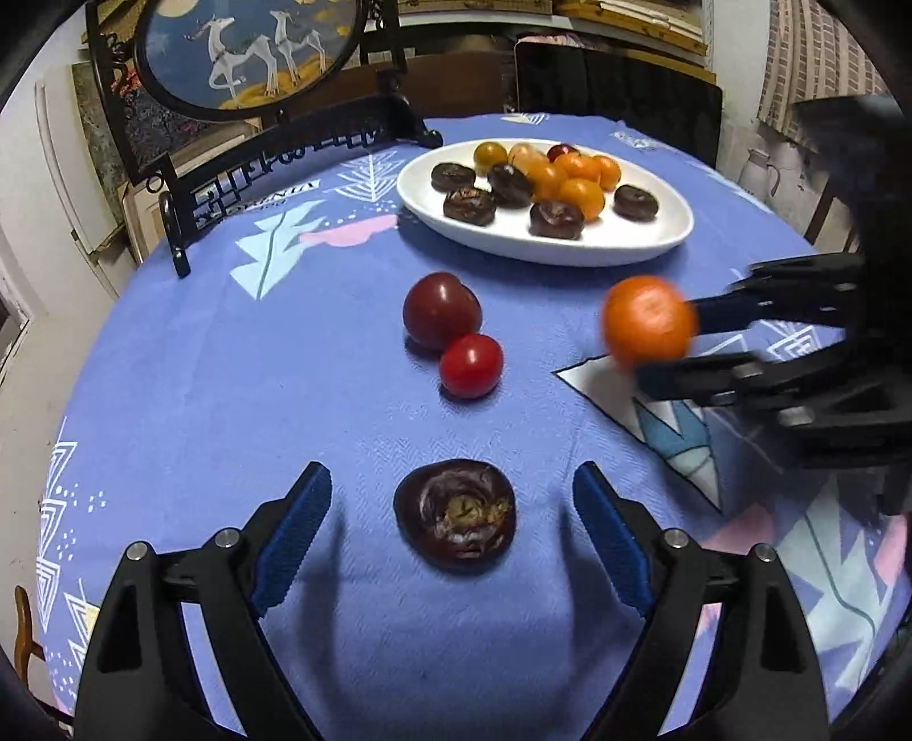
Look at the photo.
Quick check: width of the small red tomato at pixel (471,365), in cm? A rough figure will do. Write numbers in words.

three centimetres

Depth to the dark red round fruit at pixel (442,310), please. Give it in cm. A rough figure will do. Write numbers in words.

sixteen centimetres

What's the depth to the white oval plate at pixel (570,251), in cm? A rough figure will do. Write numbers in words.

eighteen centimetres

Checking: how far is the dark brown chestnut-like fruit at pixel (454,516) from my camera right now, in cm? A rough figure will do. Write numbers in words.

twelve centimetres

